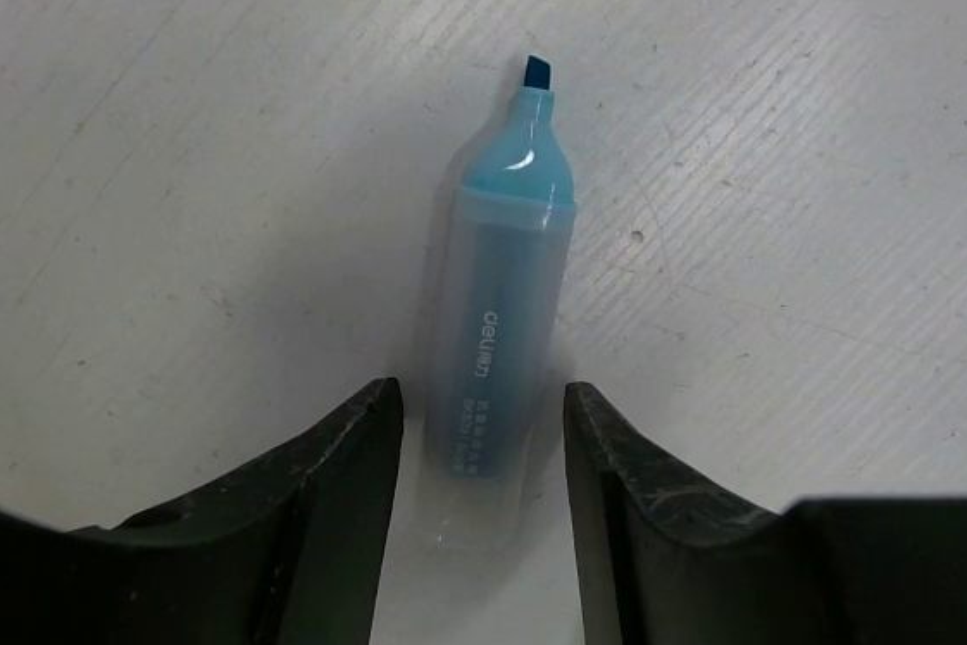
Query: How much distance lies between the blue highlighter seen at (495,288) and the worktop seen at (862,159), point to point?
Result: 3.3 in
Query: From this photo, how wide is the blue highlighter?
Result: 0.9 in
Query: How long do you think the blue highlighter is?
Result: 4.2 in
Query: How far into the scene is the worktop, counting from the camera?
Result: 5.7 in
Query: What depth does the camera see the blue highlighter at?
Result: 5.1 in
